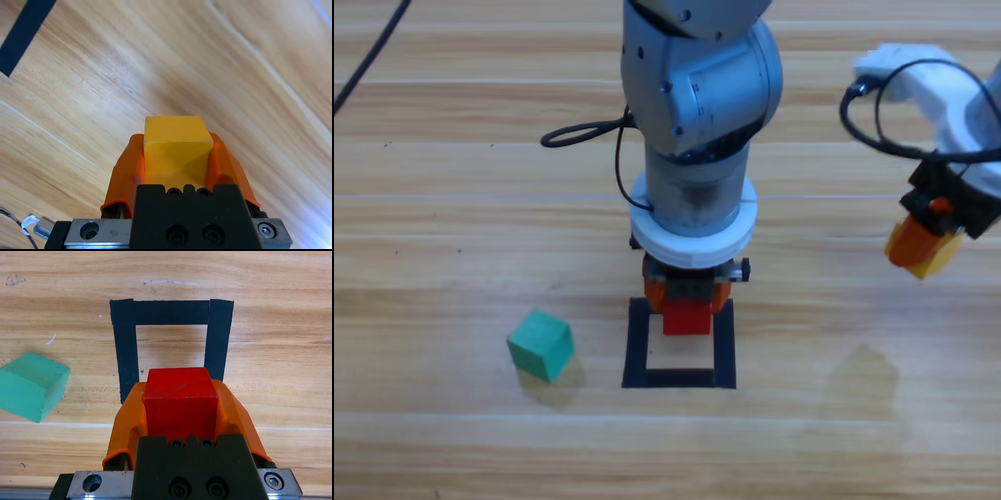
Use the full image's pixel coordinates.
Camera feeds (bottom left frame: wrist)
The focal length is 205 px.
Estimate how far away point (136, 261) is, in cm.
15.7
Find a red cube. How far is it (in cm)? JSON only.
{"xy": [180, 401], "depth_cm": 11.3}
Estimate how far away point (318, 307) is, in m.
0.167
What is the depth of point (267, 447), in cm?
23.6
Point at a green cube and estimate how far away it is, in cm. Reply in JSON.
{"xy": [31, 385], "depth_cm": 16.3}
